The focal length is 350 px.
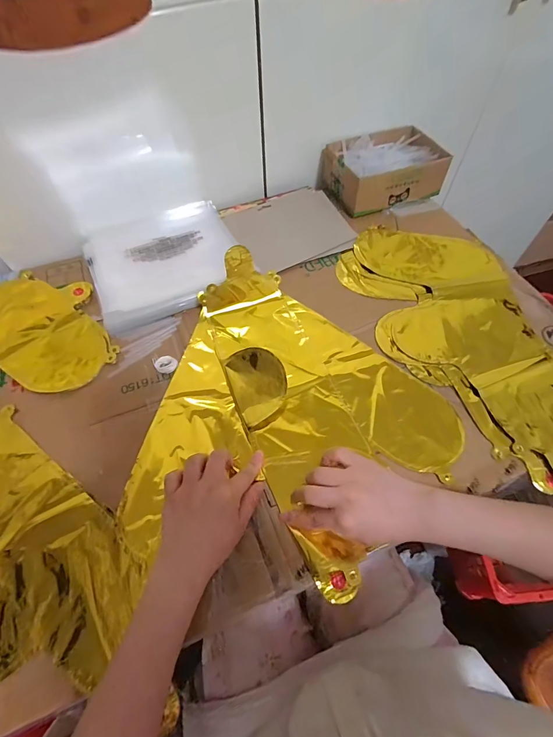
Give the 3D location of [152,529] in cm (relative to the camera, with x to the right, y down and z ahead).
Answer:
(-12.8, 16.5, 35.7)

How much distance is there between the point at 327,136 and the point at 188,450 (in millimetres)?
664

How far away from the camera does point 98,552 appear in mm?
350

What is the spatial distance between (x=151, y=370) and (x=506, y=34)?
0.84 meters

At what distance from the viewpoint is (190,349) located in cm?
47.5

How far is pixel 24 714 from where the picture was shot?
29.3cm

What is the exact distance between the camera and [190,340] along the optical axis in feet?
1.59

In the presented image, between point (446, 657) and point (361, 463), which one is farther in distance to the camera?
point (446, 657)

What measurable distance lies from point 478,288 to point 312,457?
0.35 metres

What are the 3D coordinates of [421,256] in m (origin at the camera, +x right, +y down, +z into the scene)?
(0.232, -0.179, 0.554)

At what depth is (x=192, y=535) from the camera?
1.064ft

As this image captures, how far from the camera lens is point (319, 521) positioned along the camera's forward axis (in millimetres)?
342

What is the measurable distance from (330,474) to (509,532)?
0.17 metres

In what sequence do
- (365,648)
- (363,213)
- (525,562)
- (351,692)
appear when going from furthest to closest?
(363,213) → (365,648) → (351,692) → (525,562)

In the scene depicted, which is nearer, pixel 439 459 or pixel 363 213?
pixel 439 459

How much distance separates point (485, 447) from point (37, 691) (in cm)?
49.9

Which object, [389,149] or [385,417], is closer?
[385,417]

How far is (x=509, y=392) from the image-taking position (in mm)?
431

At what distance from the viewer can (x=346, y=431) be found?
41.6cm

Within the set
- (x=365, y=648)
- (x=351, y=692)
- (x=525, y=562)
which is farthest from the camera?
(x=365, y=648)

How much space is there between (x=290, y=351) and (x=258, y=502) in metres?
0.19

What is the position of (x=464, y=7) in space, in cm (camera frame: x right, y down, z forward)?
(34.5, -66.3, 63.8)

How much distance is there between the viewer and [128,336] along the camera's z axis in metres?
0.49
